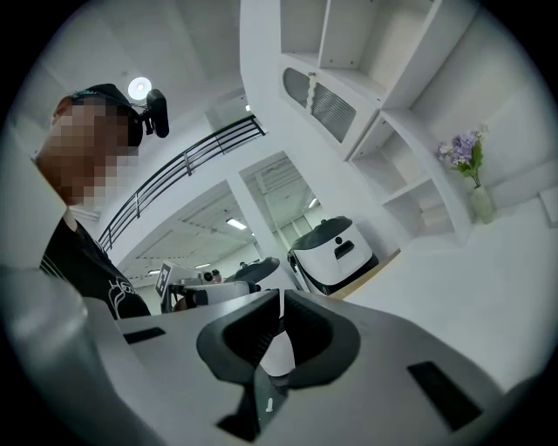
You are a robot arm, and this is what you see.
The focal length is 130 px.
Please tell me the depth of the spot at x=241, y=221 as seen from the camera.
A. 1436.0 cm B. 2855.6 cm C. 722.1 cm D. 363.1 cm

D

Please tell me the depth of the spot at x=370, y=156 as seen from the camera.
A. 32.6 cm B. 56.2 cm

B

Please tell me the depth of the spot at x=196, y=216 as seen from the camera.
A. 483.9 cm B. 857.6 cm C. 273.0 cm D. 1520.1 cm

C

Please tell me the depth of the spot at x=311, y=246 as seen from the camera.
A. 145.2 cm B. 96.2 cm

B

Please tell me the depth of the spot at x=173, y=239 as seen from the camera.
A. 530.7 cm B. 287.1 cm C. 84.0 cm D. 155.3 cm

B

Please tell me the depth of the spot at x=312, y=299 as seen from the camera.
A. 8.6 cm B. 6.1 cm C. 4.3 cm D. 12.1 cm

A

